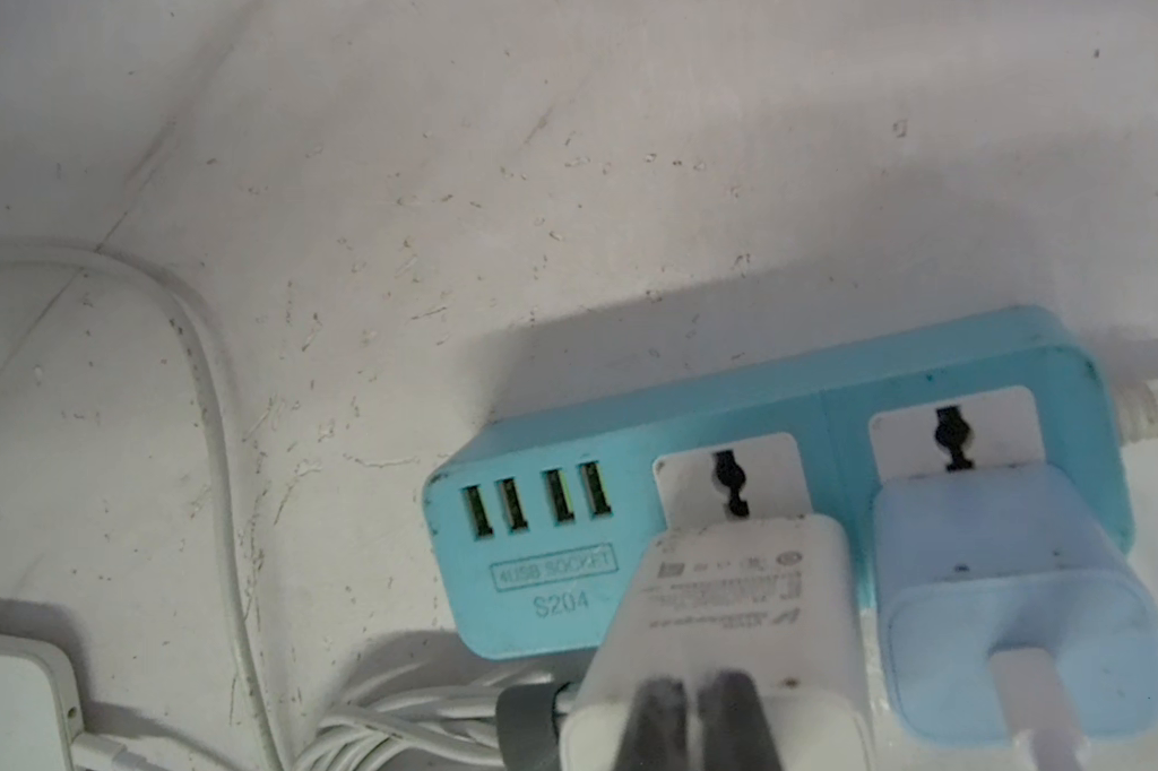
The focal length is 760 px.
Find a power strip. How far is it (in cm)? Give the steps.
Pixel: (547, 508)
Endpoints: (438, 562), (1113, 420)
Size in pixels = sqrt((1113 - 438)^2 + (562 - 420)^2) = 690 px
True size ≈ 16.1 cm
Distance from the camera = focal length * true size / size in pixels = 760 * 16.1 / 690 = 17.7 cm
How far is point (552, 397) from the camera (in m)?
0.210
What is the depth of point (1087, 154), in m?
0.174
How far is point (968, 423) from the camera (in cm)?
15.9
